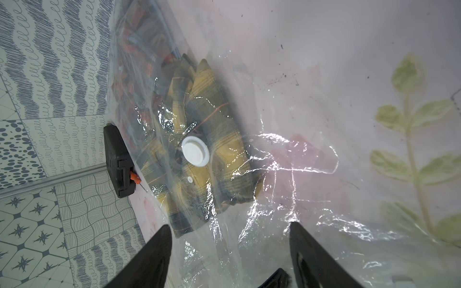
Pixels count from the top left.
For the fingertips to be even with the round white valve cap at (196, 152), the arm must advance 158 mm.
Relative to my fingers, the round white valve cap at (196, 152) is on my left.
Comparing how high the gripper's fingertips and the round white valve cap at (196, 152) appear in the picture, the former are lower.
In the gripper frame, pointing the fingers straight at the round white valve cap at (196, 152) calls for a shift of 53 mm to the left and 41 mm down.
